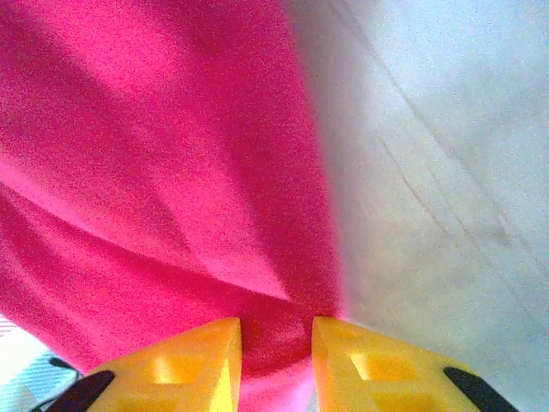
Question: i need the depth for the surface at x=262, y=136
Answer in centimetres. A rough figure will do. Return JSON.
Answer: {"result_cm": 8}

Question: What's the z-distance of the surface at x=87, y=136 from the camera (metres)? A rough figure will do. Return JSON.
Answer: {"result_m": 0.09}

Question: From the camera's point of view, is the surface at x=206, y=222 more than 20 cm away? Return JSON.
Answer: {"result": false}

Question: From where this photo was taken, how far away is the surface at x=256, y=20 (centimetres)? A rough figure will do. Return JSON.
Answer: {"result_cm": 7}

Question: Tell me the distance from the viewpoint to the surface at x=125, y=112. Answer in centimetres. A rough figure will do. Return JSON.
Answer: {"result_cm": 9}

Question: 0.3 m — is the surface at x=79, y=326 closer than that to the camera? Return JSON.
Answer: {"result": true}

